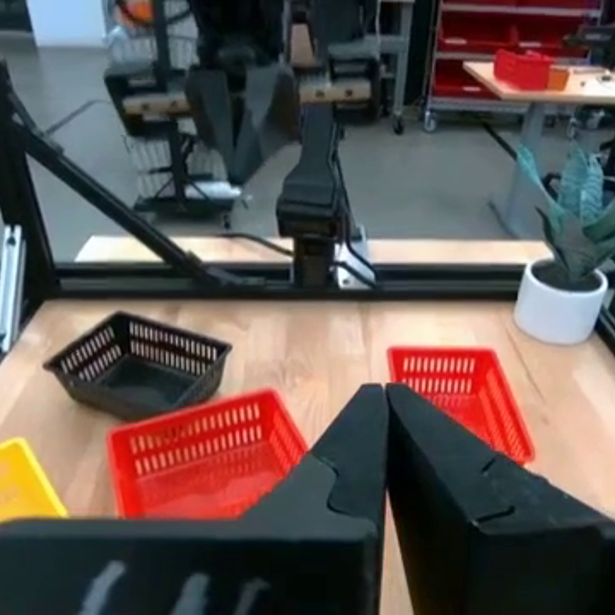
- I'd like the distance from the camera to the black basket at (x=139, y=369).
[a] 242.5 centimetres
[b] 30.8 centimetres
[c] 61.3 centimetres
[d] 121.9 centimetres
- c
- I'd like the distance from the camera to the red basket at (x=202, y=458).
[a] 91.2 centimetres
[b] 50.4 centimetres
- b
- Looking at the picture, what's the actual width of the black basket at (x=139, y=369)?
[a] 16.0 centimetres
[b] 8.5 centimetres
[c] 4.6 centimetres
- a
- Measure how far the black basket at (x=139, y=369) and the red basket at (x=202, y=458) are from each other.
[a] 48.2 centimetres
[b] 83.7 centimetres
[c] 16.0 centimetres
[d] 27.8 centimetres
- c
